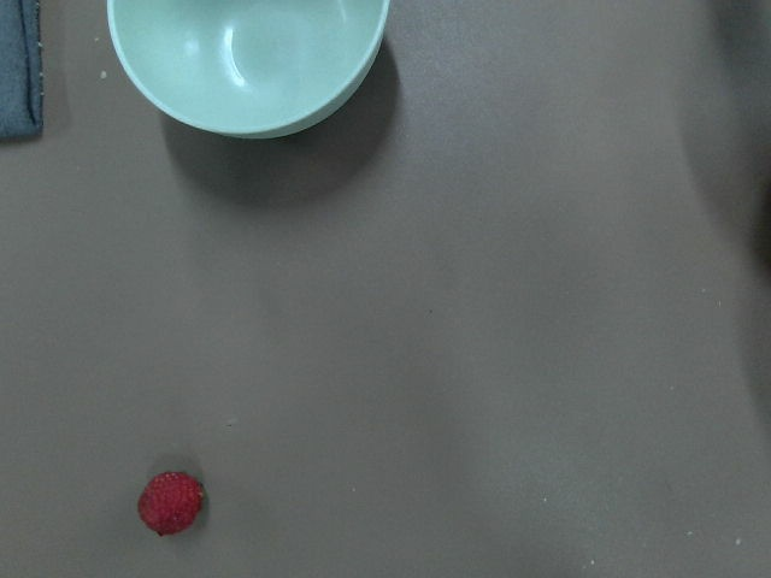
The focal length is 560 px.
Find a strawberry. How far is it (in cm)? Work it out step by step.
Pixel: (172, 496)
Edges: (147, 487), (194, 518)
Apparent span = sqrt((194 - 147)**2 + (518 - 487)**2) = 56 px
True span ~ 2.9 cm
Depth = focal length * true span / apparent span = 560 * 2.9 / 56 = 29.0 cm
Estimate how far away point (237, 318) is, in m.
0.308
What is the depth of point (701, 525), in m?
0.282
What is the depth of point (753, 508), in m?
0.280
